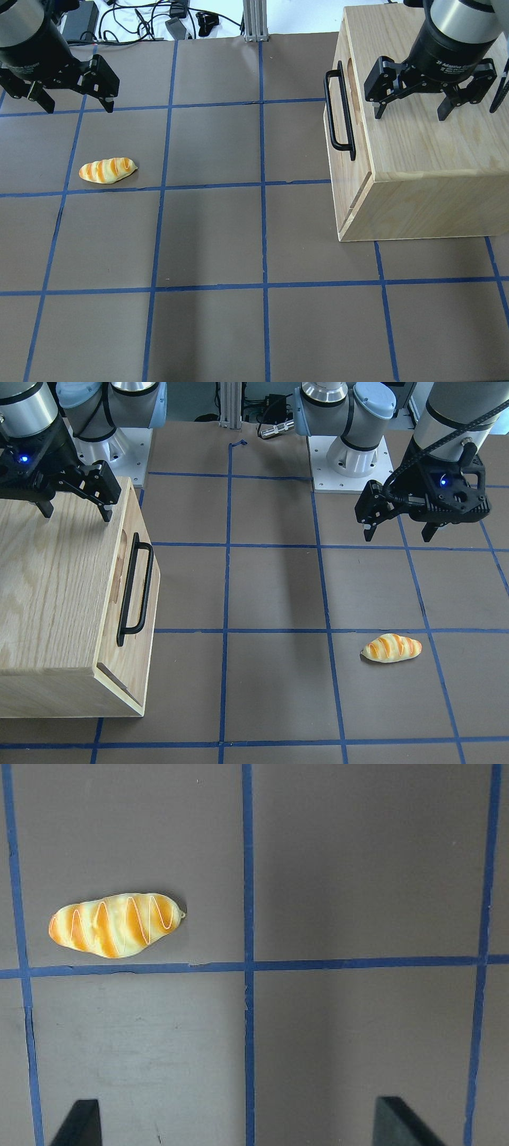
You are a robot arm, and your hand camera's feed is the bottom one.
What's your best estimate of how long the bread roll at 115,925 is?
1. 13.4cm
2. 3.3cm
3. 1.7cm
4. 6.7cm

1. 13.4cm

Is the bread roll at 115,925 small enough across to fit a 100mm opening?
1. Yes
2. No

1. Yes

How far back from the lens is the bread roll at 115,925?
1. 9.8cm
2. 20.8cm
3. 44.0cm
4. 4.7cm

3. 44.0cm

